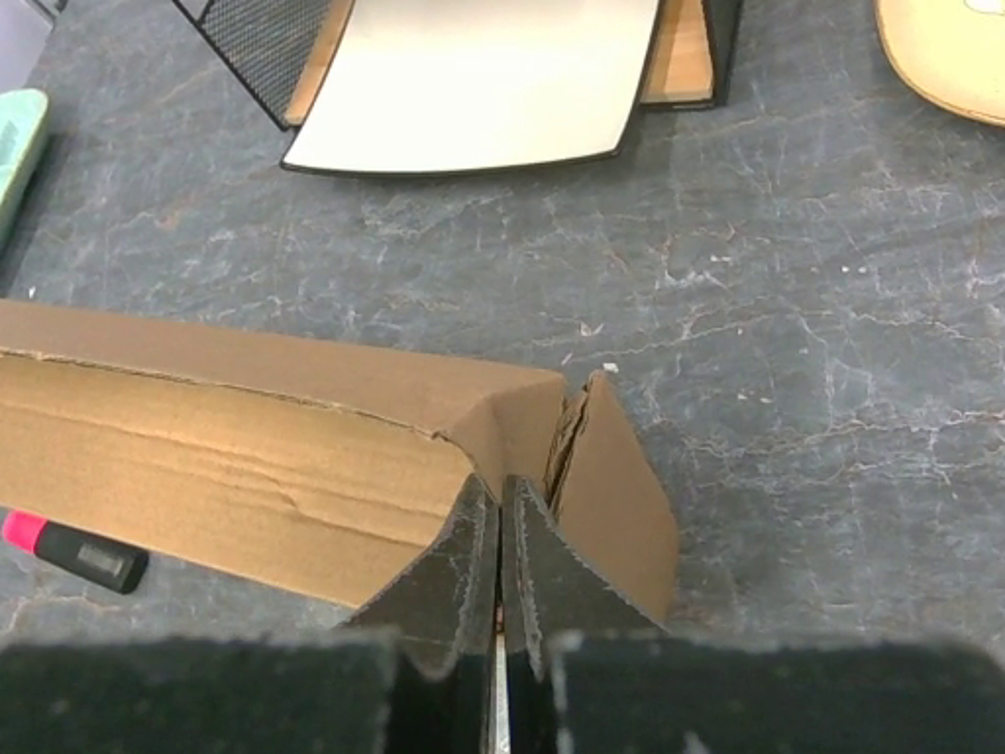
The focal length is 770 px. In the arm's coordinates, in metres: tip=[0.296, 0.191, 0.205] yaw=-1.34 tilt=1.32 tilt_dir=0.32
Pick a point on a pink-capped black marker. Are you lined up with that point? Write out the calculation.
Pink-capped black marker: pixel (110, 562)
Where the gripper would land if lowered straight down: (505, 494)
Gap right in the image: about -0.302 m
Gap up in the image: about 0.047 m, ignoring height (the point only appears below the landing spot because of the viewpoint)
Image right, in the arm's axes = (cos(yaw), sin(yaw)) = (cos(-1.34), sin(-1.34)) = (0.229, -0.973)
Image up, in the arm's axes = (-sin(yaw), cos(yaw)) = (0.973, 0.229)
Move = gap right * image right + gap up * image up = -0.302 * (0.229, -0.973) + 0.047 * (0.973, 0.229) = (-0.023, 0.305) m
Target = tip + move = (0.296, 0.191) + (-0.023, 0.305) = (0.273, 0.496) m
Length of the move = sqrt((-0.023)^2 + 0.305^2) = 0.306 m
Lined up (within 0.02 m)? 0.306 >= 0.02, so no
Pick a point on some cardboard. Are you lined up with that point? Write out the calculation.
Cardboard: pixel (297, 464)
Where the gripper would land if lowered straight down: (505, 494)
Gap right in the image: about -0.071 m
Gap up in the image: about 0.025 m
Image right, in the arm's axes = (cos(yaw), sin(yaw)) = (cos(-1.34), sin(-1.34)) = (0.229, -0.973)
Image up, in the arm's axes = (-sin(yaw), cos(yaw)) = (0.973, 0.229)
Move = gap right * image right + gap up * image up = -0.071 * (0.229, -0.973) + 0.025 * (0.973, 0.229) = (0.008, 0.075) m
Target = tip + move = (0.296, 0.191) + (0.008, 0.075) = (0.304, 0.266) m
Length of the move = sqrt(0.008^2 + 0.075^2) = 0.075 m
Lined up (within 0.02 m)? 0.075 >= 0.02, so no
